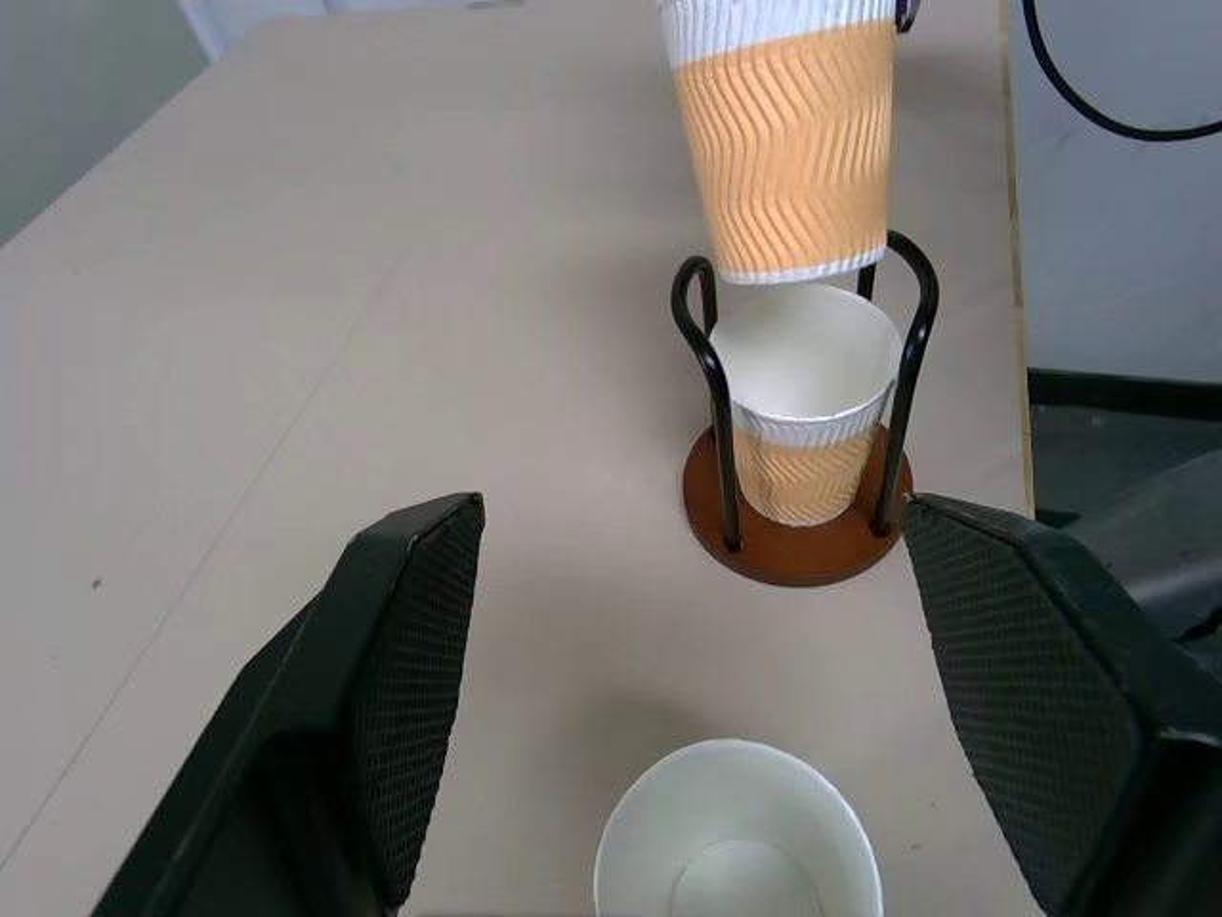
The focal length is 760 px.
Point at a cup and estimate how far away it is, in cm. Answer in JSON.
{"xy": [732, 830], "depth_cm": 26.1}
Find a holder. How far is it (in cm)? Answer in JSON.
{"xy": [760, 549], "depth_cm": 33.8}
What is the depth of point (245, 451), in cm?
44.6
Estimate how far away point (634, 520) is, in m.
0.367
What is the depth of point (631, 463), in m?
0.387
